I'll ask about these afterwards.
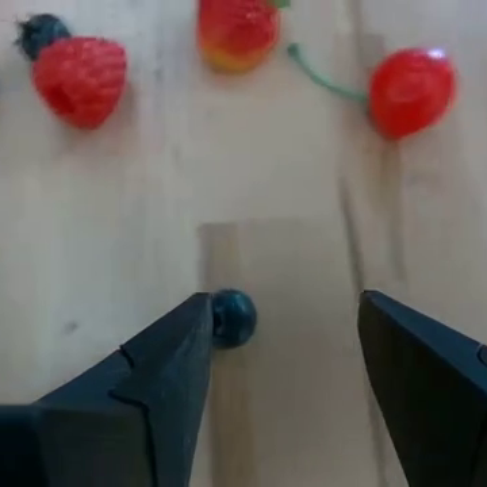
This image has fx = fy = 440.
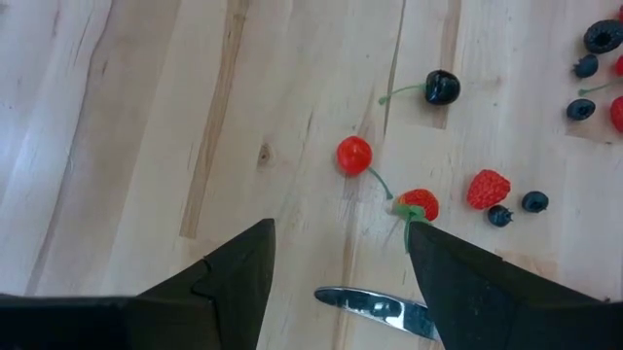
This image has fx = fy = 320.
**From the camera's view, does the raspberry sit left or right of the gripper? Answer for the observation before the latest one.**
left

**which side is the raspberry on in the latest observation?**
right

